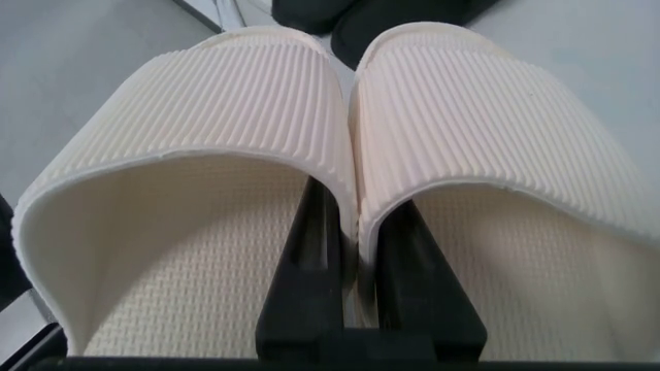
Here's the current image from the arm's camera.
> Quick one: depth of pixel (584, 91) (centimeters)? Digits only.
27.2
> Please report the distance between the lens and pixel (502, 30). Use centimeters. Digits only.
31.2
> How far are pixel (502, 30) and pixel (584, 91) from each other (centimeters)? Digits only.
9.1
